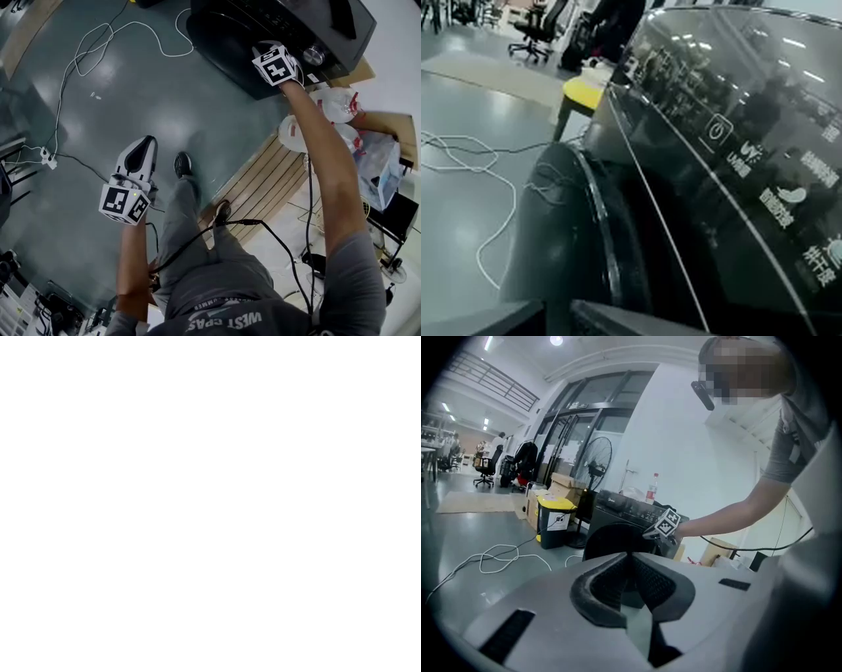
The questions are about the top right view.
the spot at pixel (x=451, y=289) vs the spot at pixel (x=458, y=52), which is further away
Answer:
spot at pixel (x=458, y=52)
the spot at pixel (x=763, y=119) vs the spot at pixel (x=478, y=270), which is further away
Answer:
spot at pixel (x=478, y=270)
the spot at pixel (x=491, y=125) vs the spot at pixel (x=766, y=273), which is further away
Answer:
spot at pixel (x=491, y=125)
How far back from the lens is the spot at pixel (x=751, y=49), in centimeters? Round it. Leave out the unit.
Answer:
13
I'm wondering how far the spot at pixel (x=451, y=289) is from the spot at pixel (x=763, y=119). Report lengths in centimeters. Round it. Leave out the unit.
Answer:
87
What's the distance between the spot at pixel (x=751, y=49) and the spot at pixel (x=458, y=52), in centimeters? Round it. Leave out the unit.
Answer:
333
